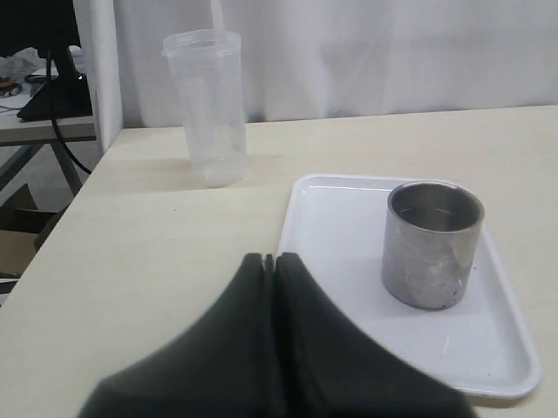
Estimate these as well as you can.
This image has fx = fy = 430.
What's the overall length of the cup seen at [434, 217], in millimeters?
Approximately 103 millimeters.
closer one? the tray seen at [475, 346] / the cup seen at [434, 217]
The tray sits closer.
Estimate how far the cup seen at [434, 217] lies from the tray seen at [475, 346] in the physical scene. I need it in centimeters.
Just about 10.6 centimeters.
